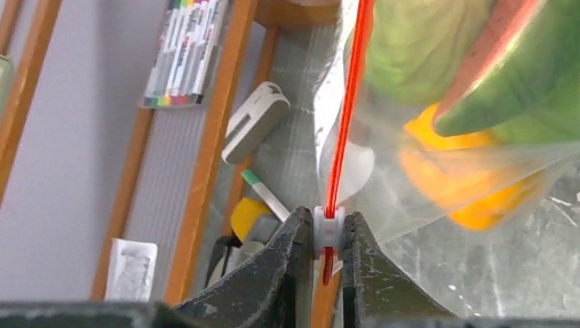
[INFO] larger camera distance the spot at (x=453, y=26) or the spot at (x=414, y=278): the spot at (x=414, y=278)
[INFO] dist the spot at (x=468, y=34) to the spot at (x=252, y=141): 402mm
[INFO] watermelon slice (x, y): (x=526, y=40)
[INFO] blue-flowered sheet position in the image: not in frame
